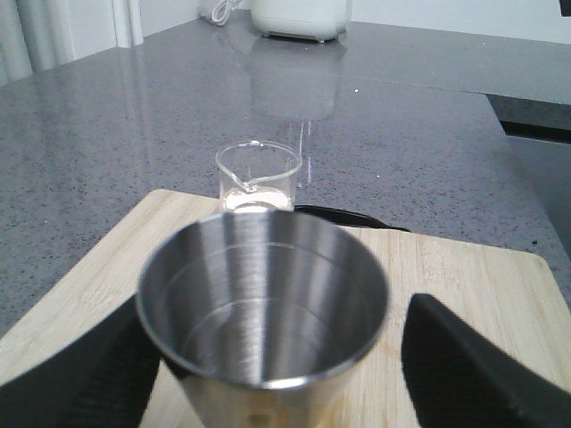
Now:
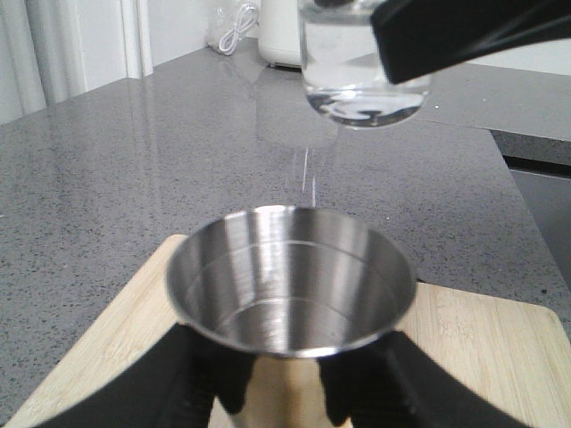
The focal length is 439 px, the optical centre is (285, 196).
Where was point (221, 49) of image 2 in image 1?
[214, 20]
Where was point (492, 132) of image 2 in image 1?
[488, 96]
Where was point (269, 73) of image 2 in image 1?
[263, 42]
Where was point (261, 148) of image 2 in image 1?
[252, 112]
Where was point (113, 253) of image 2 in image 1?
[96, 209]
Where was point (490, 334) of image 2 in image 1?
[476, 279]
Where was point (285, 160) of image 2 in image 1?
[275, 123]
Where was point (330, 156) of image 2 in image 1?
[322, 119]
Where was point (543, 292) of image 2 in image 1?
[534, 243]
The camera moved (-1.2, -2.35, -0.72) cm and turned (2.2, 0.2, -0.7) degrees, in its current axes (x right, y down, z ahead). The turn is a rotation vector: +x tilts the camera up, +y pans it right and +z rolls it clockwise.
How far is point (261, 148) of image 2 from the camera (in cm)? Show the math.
Same point in image 1: (252, 112)
Lens distortion: small
Corrected for the turn = (252, 112) rotated by (-2.2, -0.2, 0.7) degrees = (252, 129)
Shift in y = 129 - 148 = -19 px
Pixels from centre = 129 - 196 = -67 px
Depth = (focal length × move down - pixels from centre × move ahead) / shift = (439 × (-2.35) - (-67) × (-0.72)) / (-19) = (-1031.65 - 48.24) / (-19) = -1079.89 / (-19) = 56.8 cm
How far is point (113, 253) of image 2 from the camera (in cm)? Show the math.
Same point in image 1: (96, 209)
Lens distortion: small
Corrected for the turn = (96, 209) rotated by (-2.2, -0.2, 0.7) degrees = (94, 224)
Shift in y = 224 - 253 = -29 px
Pixels from centre = 224 - 196 = 28 px
Depth = (focal length × move down - pixels from centre × move ahead) / shift = (439 × (-2.35) - 28 × (-0.72)) / (-29) = (-1031.65 - (-20.16)) / (-29) = -1011.49 / (-29) = 34.9 cm
